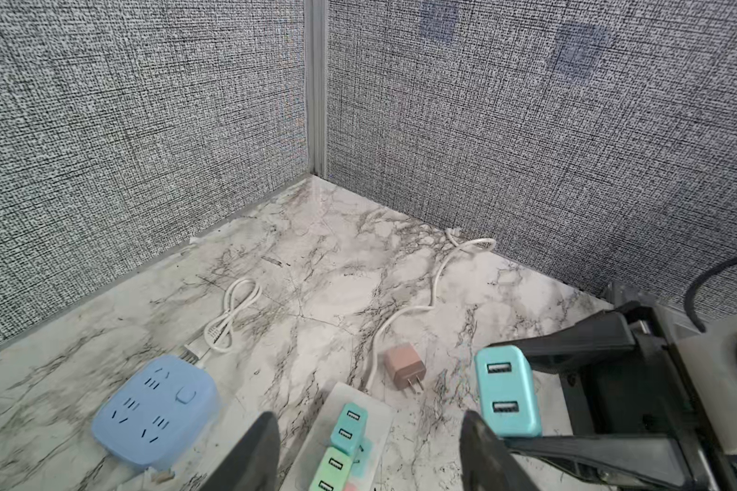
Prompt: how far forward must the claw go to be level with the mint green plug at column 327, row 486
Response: 8.7 cm

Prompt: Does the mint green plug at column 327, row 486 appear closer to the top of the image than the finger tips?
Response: no

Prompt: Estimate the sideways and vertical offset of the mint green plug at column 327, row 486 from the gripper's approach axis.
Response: left: 3.1 cm / down: 19.7 cm

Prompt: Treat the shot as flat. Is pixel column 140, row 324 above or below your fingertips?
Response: above

